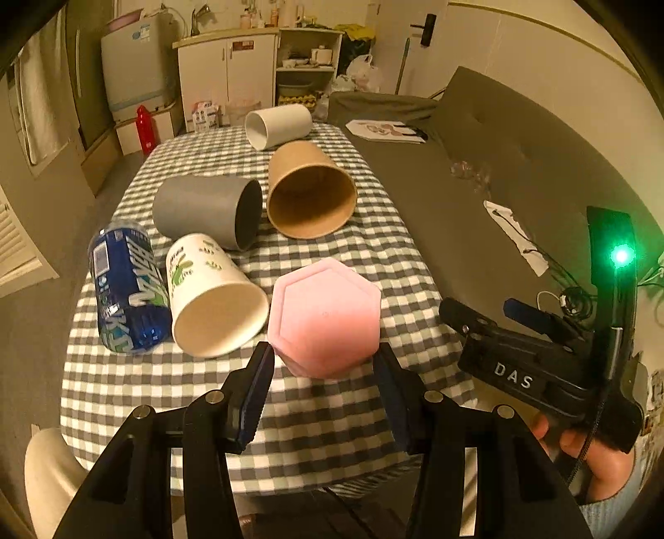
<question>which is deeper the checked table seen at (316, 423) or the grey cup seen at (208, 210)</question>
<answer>The grey cup is farther.</answer>
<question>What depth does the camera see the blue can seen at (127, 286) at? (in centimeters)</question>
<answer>Approximately 13.9 centimeters.</answer>
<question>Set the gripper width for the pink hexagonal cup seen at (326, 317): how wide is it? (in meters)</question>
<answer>My estimate is 0.049 meters.</answer>
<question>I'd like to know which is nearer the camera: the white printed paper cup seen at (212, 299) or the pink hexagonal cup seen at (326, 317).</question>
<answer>The nearer one is the pink hexagonal cup.</answer>
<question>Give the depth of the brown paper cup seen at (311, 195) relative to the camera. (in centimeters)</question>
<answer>About 30.2 centimeters from the camera.</answer>
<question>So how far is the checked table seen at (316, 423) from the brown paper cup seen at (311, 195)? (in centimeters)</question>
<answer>Around 25.0 centimeters.</answer>
